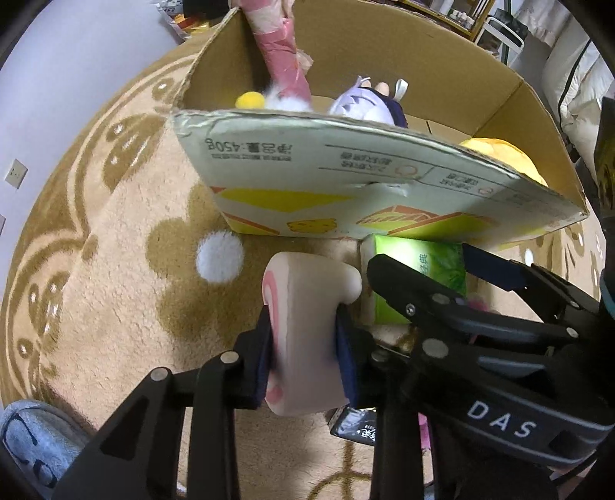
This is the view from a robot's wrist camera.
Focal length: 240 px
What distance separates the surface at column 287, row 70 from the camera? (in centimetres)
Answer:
Estimated at 11.6 cm.
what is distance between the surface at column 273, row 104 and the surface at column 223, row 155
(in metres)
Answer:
Just about 0.075 m.
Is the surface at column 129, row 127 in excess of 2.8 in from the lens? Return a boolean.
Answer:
True
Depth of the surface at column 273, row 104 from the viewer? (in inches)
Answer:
Depth: 4.6 in.
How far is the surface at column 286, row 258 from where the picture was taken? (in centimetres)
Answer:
Somewhere near 10.5 cm.
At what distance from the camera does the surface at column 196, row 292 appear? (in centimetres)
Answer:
I'd say 13.7 cm.
